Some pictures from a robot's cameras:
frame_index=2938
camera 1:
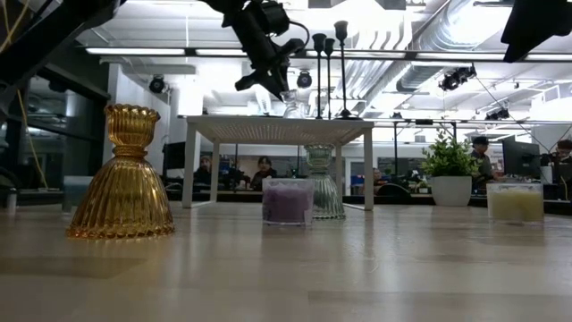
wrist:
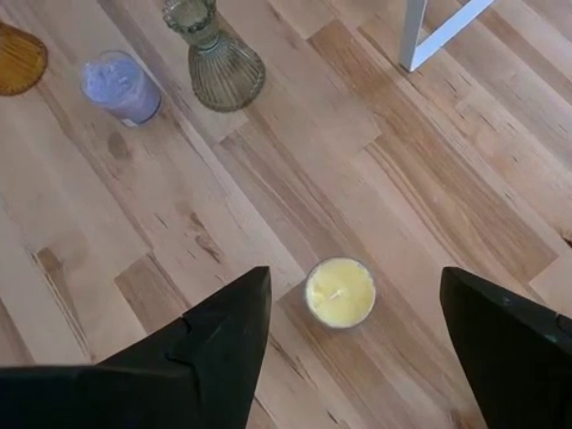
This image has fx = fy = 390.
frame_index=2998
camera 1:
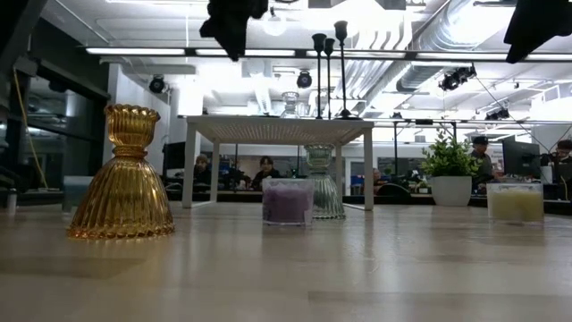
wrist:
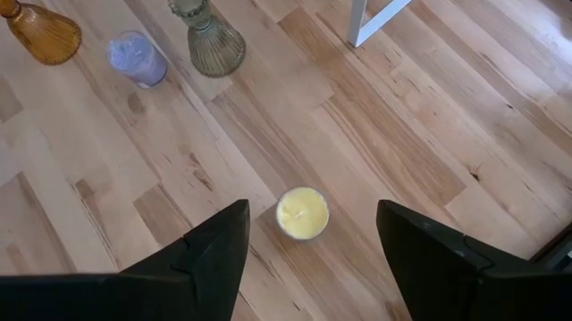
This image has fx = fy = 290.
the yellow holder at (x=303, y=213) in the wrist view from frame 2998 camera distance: 0.276 metres
